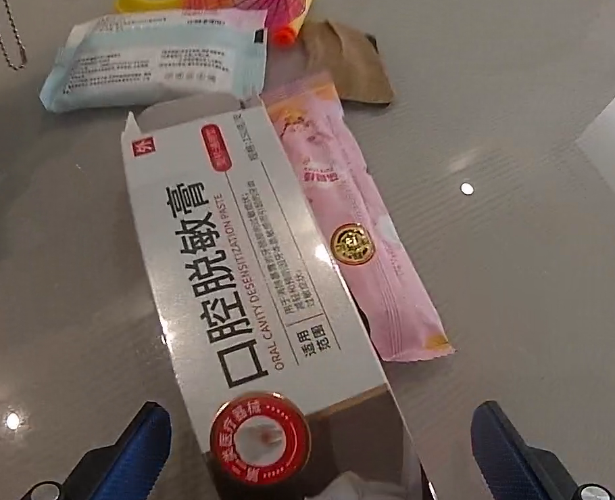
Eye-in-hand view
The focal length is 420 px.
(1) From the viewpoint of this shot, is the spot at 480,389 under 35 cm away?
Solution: yes
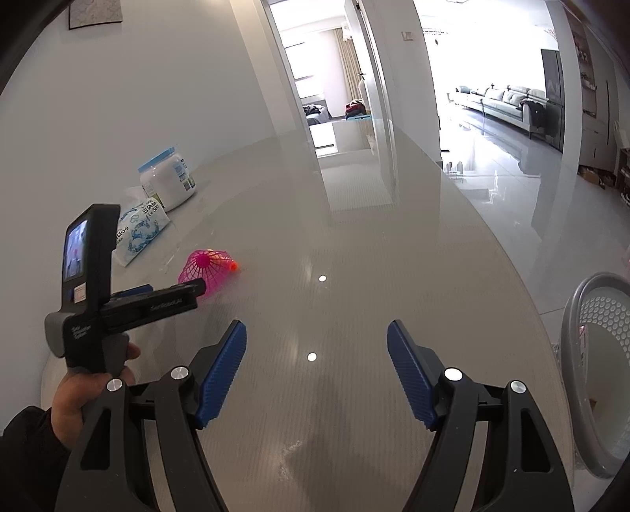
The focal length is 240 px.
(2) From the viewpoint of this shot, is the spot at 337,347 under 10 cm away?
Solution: no
